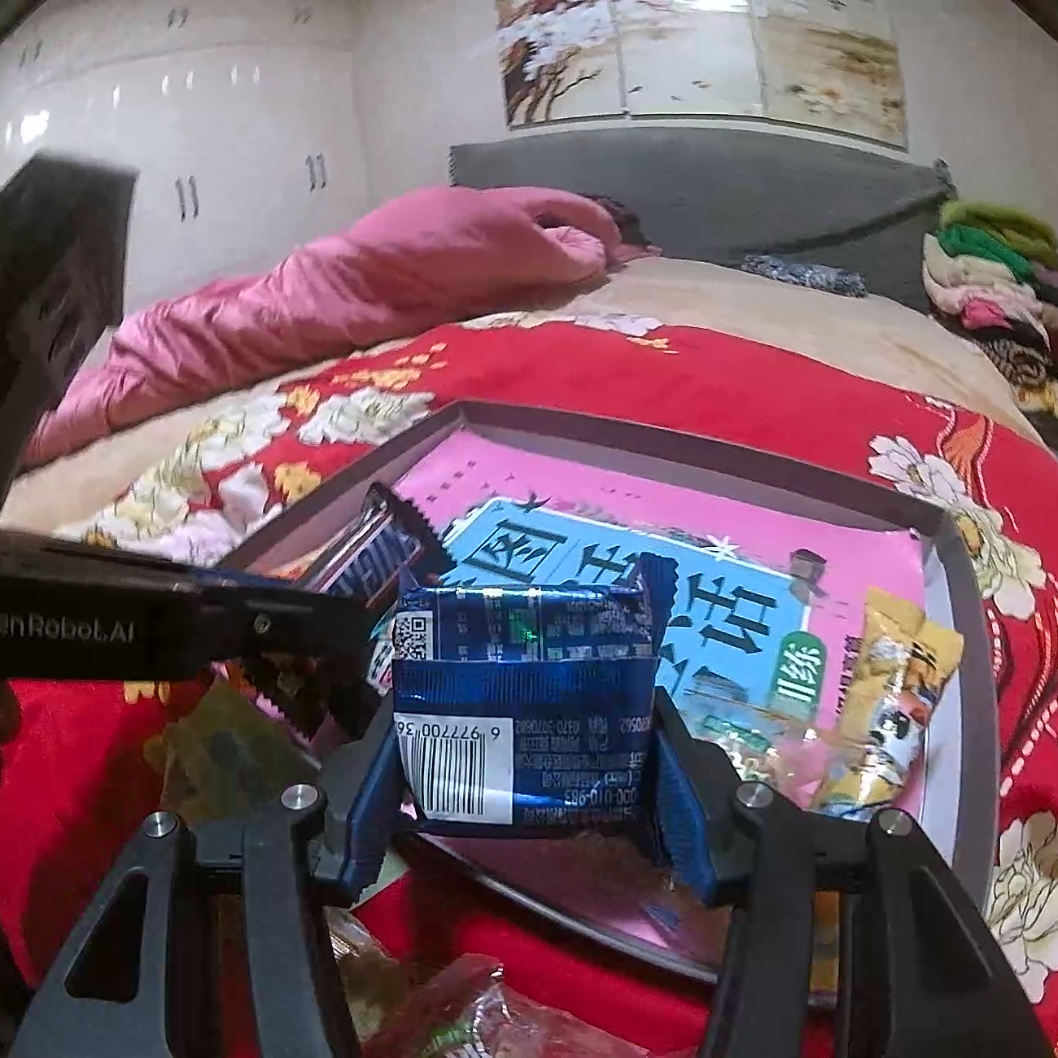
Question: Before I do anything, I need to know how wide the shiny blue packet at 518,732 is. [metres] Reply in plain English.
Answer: The breadth of the shiny blue packet at 518,732 is about 0.052m.

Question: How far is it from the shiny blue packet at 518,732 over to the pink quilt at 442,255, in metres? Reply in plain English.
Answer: Straight-line distance, the shiny blue packet at 518,732 to the pink quilt at 442,255: 0.749m.

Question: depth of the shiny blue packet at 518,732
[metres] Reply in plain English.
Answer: The scene depth at the shiny blue packet at 518,732 is 0.092m.

